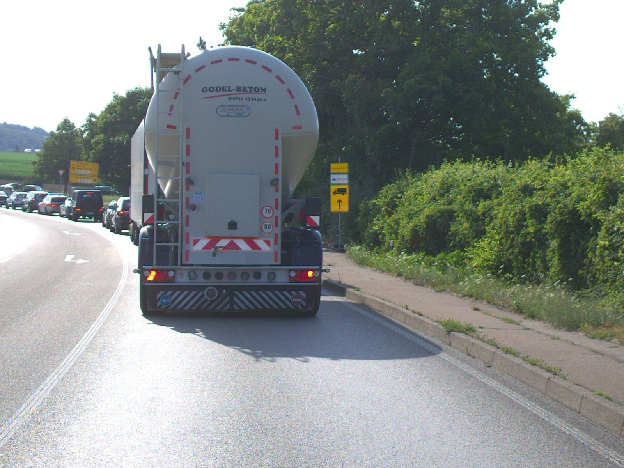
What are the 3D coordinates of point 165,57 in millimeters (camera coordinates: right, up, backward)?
(-2037, 2442, -18556)

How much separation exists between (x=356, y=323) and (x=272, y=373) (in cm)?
578

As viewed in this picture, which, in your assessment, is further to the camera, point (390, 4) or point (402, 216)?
point (390, 4)

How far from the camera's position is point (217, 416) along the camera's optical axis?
9864 millimetres

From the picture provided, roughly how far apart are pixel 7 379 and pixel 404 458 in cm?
467

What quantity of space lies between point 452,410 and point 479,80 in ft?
111

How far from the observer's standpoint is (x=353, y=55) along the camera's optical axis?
48101mm

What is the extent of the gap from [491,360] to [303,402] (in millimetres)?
3285

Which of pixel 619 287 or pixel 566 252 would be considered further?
pixel 566 252

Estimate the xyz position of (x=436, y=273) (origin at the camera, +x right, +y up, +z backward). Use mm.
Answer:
(2307, -730, -24881)

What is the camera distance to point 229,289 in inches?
708

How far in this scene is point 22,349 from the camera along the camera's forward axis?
550 inches

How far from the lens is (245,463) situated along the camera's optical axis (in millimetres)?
7988

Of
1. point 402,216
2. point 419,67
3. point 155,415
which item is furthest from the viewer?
point 419,67

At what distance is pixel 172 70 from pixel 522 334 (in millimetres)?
6183

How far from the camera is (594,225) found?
20.0 meters

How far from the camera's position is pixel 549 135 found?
46973mm

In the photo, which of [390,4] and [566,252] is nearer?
[566,252]

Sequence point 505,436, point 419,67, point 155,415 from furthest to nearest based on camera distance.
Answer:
point 419,67, point 155,415, point 505,436

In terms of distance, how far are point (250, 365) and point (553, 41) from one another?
38.3 metres

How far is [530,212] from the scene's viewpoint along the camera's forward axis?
75.0ft

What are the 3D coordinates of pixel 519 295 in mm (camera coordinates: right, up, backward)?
(2988, -881, -19259)

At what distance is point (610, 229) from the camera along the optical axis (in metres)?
19.2
